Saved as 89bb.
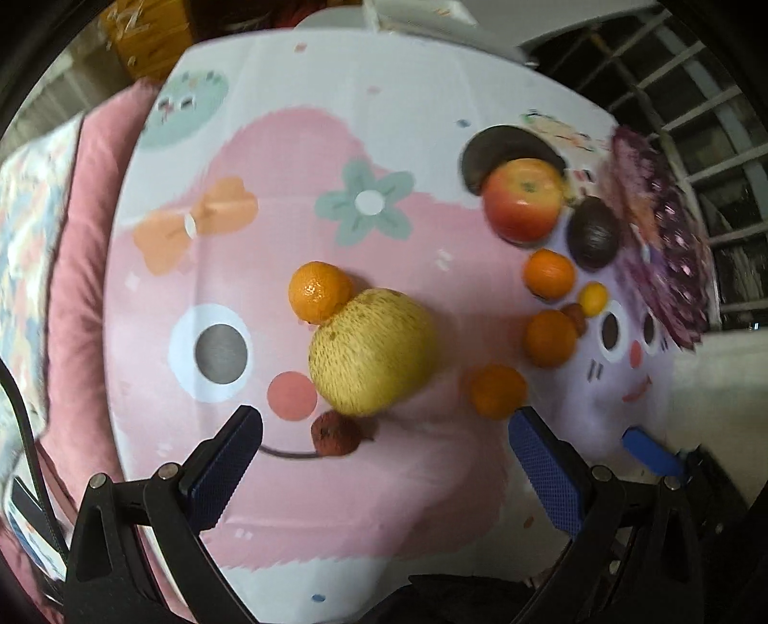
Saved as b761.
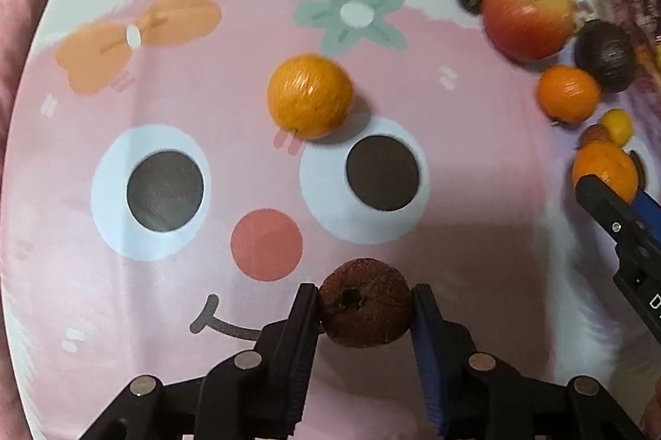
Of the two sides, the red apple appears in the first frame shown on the right.
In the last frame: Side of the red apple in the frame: right.
